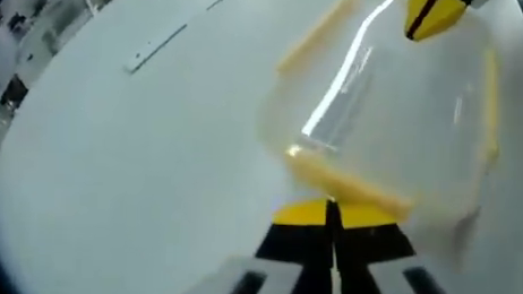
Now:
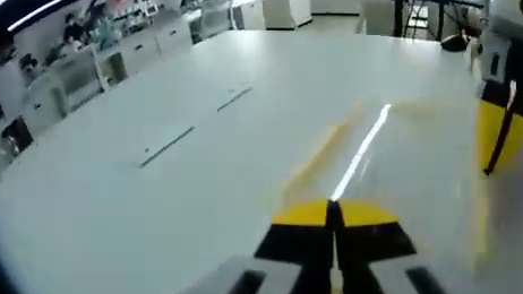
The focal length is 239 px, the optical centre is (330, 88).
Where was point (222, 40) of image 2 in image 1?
out of view
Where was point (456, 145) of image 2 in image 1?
[455, 46]
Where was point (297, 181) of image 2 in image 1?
[290, 66]
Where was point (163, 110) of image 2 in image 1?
[153, 15]
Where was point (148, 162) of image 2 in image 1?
[140, 67]
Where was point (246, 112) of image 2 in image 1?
[238, 5]
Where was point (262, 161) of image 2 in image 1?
[254, 48]
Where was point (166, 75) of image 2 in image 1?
out of view
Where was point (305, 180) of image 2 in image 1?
[298, 65]
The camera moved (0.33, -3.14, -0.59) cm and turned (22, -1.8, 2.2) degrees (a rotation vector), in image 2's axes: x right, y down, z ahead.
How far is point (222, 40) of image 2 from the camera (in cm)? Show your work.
Same point in image 1: out of view, so can't triangulate
Estimated depth ≈ 98.7 cm
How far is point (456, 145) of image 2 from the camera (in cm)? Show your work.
Same point in image 1: (455, 46)
Lens distortion: too large to triangulate
Estimated depth ≈ 29.6 cm
